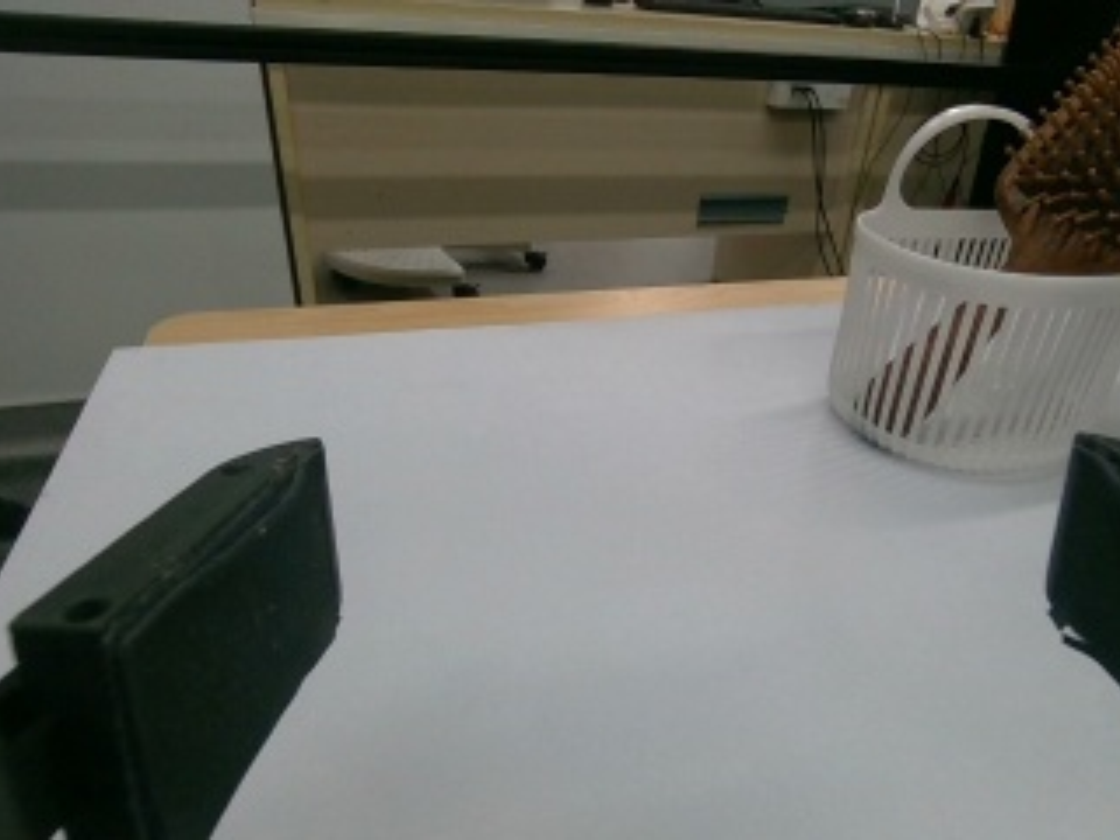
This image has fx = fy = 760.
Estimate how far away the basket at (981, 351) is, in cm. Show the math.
Physical size ≈ 12.3 cm
Edges: (858, 234), (1117, 367)
Size in pixels = √((1117 − 858)² + (367 − 234)²) = 291 px
Depth = focal length × physical size ÷ size in pixels = 760 × 12.3 ÷ 291 = 32.1 cm
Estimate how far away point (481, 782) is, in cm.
19.4
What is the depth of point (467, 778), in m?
0.194
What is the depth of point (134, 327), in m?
1.286
